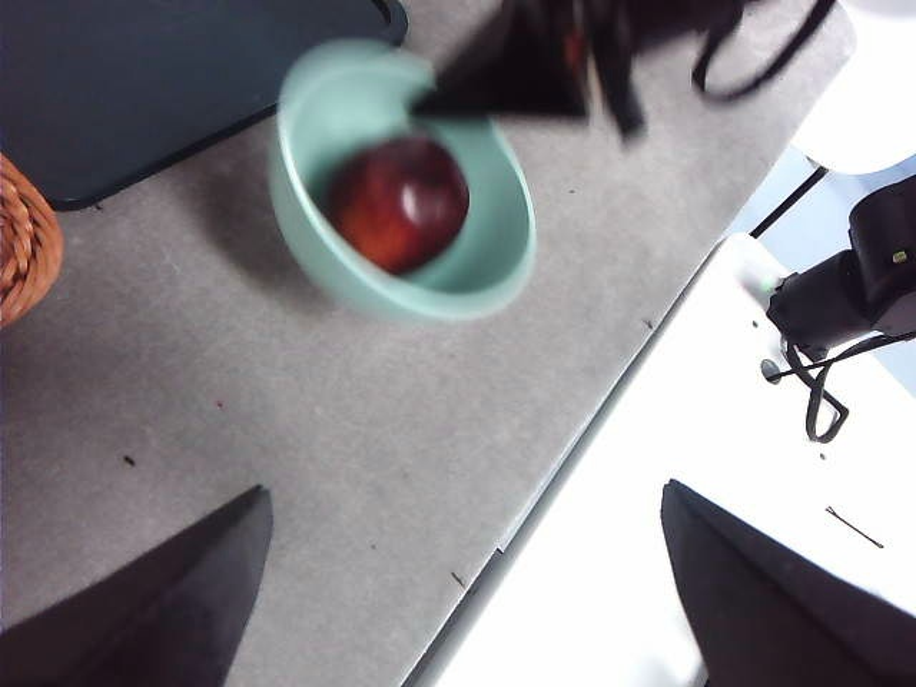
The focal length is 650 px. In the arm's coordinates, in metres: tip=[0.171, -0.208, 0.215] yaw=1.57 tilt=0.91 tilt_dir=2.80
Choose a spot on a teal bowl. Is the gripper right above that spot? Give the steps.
Teal bowl: pixel (348, 93)
Going straight down, the gripper lands at: (296, 606)
Gap right in the image ≈ -0.017 m (measured parallel to the ground, though from here the point appears right of the landing spot)
Gap up in the image ≈ 0.209 m
Image right, in the arm's axes = (cos(yaw), sin(yaw)) = (cos(1.57), sin(1.57)) = (0.001, 1.000)
Image up, in the arm's axes = (-sin(yaw), cos(yaw)) = (-1.000, 0.001)
Move = gap right * image right + gap up * image up = -0.017 * (0.001, 1.000) + 0.209 * (-1.000, 0.001) = (-0.209, -0.017) m
Target = tip + move = (0.171, -0.208) + (-0.209, -0.017) = (-0.038, -0.225) m
Length of the move = sqrt((-0.209)^2 + (-0.017)^2) = 0.210 m
Lined up (within 0.02 m)? 0.210 >= 0.02, so no
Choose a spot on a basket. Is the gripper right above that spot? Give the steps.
Basket: pixel (33, 239)
Going straight down, the gripper lands at: (296, 606)
Gap right in the image ≈ -0.117 m
Gap up in the image ≈ 0.110 m
Image right, in the arm's axes = (cos(yaw), sin(yaw)) = (cos(1.57), sin(1.57)) = (0.001, 1.000)
Image up, in the arm's axes = (-sin(yaw), cos(yaw)) = (-1.000, 0.001)
Move = gap right * image right + gap up * image up = -0.117 * (0.001, 1.000) + 0.110 * (-1.000, 0.001) = (-0.110, -0.117) m
Target = tip + move = (0.171, -0.208) + (-0.110, -0.117) = (0.061, -0.325) m
Length of the move = sqrt((-0.110)^2 + (-0.117)^2) = 0.161 m
Lined up (within 0.02 m)? 0.161 >= 0.02, so no
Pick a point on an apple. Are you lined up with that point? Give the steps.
Apple: pixel (398, 199)
Going straight down, the gripper lands at: (296, 606)
Gap right in the image ≈ 0.011 m
Gap up in the image ≈ 0.161 m
Image right, in the arm's axes = (cos(yaw), sin(yaw)) = (cos(1.57), sin(1.57)) = (0.001, 1.000)
Image up, in the arm's axes = (-sin(yaw), cos(yaw)) = (-1.000, 0.001)
Move = gap right * image right + gap up * image up = 0.011 * (0.001, 1.000) + 0.161 * (-1.000, 0.001) = (-0.161, 0.011) m
Target = tip + move = (0.171, -0.208) + (-0.161, 0.011) = (0.010, -0.197) m
Length of the move = sqrt((-0.161)^2 + 0.011^2) = 0.161 m
Lined up (within 0.02 m)? 0.161 >= 0.02, so no
